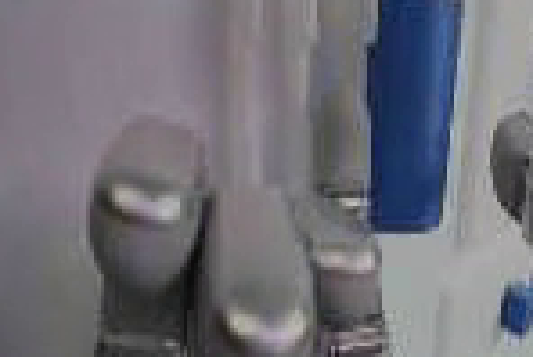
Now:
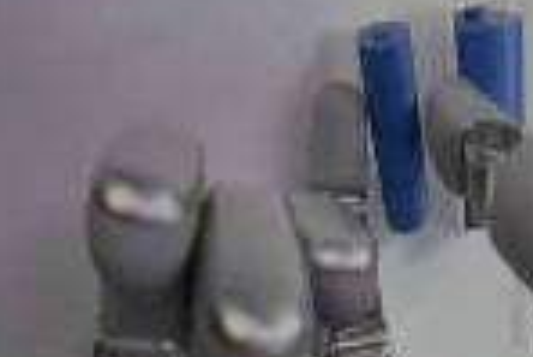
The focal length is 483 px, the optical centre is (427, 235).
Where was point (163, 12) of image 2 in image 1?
out of view
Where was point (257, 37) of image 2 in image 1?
out of view
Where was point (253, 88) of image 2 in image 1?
out of view
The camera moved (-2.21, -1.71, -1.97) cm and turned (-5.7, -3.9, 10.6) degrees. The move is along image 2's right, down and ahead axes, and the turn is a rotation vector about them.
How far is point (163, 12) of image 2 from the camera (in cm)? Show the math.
Match in image 1: out of view, so can't triangulate
Estimated depth ~ 9.6 cm
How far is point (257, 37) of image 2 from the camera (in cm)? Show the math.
Match in image 1: out of view, so can't triangulate
Estimated depth ~ 11.6 cm
